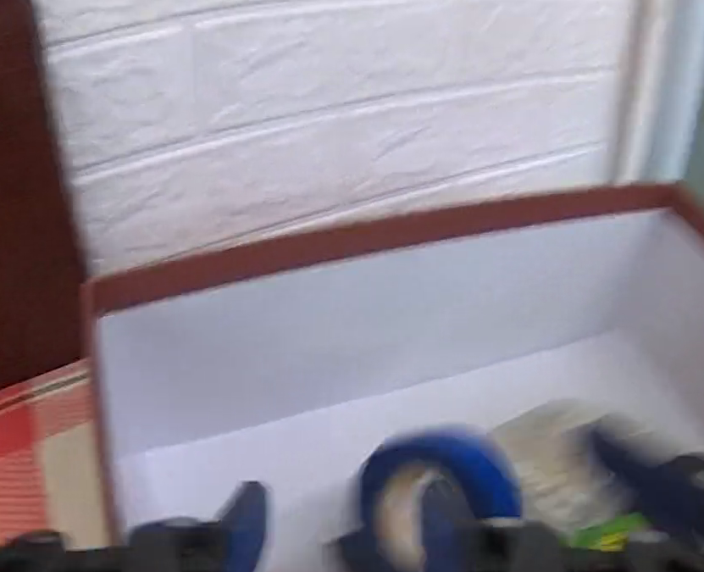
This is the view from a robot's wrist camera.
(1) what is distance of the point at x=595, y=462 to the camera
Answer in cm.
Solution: roughly 16.7 cm
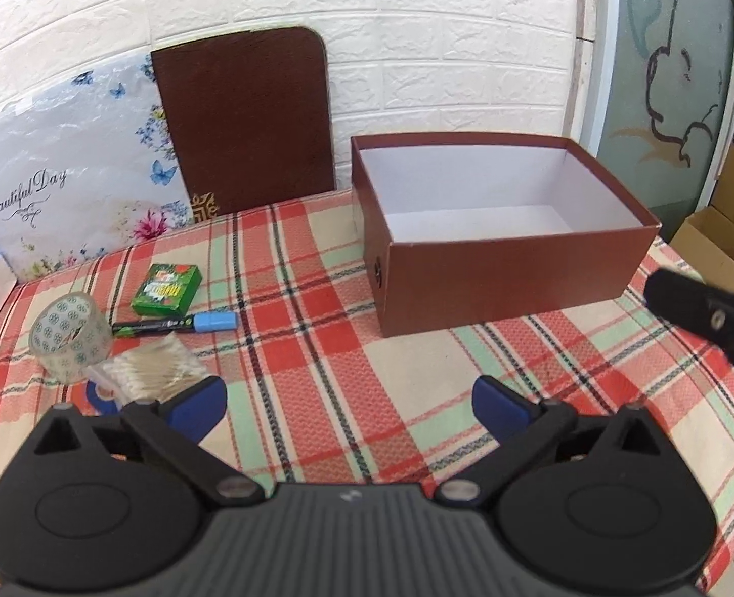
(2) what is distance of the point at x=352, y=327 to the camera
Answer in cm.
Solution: roughly 33.2 cm
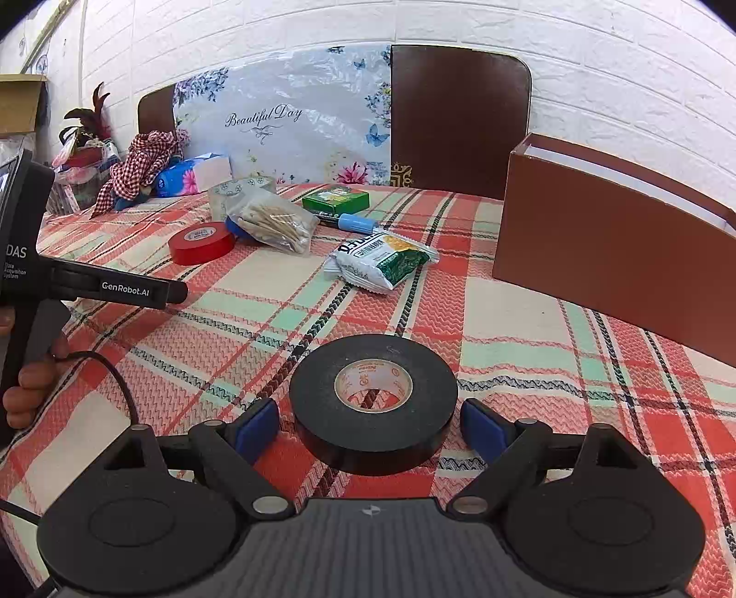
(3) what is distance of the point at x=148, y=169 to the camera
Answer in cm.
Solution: roughly 50.8 cm
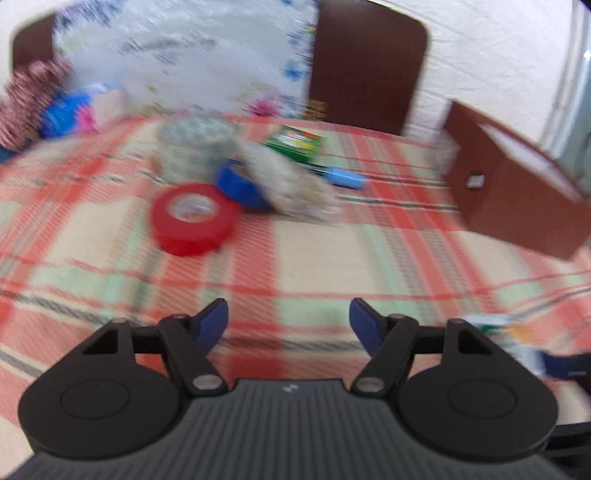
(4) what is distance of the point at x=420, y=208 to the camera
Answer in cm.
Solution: roughly 28.6 cm
